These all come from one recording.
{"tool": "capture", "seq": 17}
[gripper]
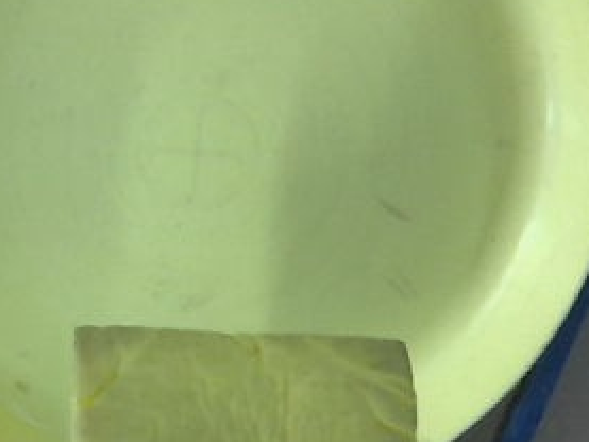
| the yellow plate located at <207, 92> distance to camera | 229 millimeters |
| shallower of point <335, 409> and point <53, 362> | Point <335, 409> |
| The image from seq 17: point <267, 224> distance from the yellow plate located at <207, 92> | 37 millimeters |
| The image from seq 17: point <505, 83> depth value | 236 millimeters |
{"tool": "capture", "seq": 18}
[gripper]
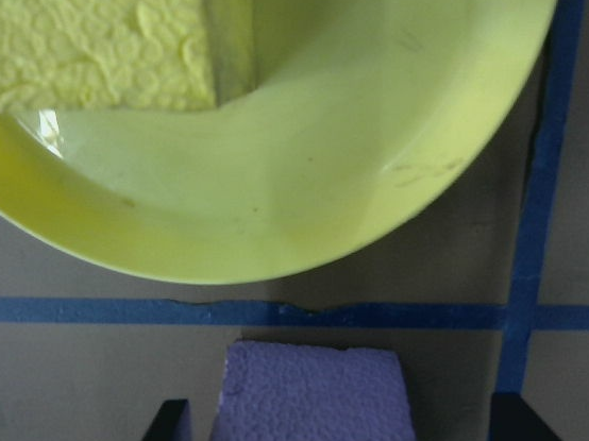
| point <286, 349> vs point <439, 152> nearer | Point <439, 152> |
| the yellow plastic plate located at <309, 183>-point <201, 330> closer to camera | The yellow plastic plate located at <309, 183> |
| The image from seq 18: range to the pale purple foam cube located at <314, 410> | 143 millimeters |
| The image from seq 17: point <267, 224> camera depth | 244 millimeters |
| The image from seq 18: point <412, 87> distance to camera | 143 millimeters |
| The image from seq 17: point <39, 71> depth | 221 millimeters |
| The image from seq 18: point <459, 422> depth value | 182 millimeters |
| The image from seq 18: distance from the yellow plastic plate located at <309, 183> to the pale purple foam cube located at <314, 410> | 67 millimeters |
